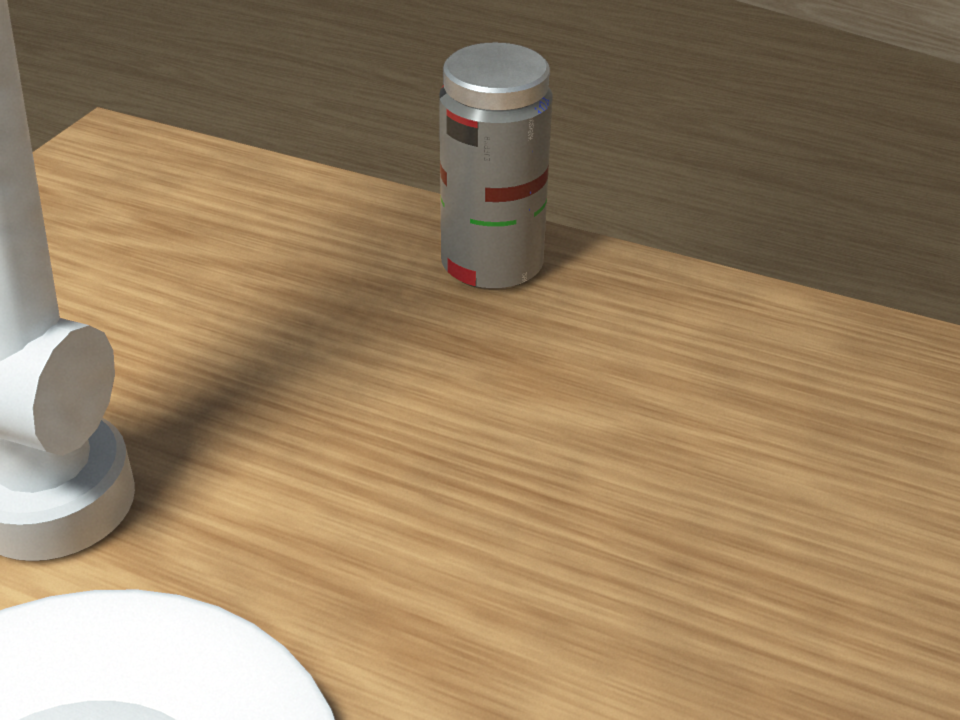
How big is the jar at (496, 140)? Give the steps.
True span ≈ 15.5 cm
Edges: (496, 43), (496, 289)
Apparent span = 289 − 43 = 246 px
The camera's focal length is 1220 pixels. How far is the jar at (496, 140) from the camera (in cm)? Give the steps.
Depth = focal length × true span ÷ apparent span = 1220 × 15.5 ÷ 246 = 76.9 cm
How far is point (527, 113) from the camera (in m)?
0.719
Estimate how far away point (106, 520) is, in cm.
62.3
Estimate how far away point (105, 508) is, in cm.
61.9
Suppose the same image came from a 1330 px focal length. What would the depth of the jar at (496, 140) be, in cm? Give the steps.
Depth = focal length × true span ÷ apparent span = 1330 × 15.5 ÷ 246 = 83.8 cm
